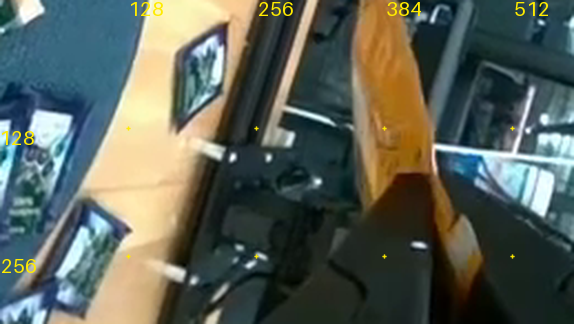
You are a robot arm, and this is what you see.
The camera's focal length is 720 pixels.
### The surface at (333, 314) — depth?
64 millimetres

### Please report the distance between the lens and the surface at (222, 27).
552 millimetres

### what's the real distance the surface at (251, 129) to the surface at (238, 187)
57 millimetres

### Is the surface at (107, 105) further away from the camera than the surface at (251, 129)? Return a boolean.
False

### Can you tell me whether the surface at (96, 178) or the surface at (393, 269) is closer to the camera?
The surface at (393, 269)

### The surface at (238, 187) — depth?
632 millimetres

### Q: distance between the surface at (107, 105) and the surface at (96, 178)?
50 millimetres

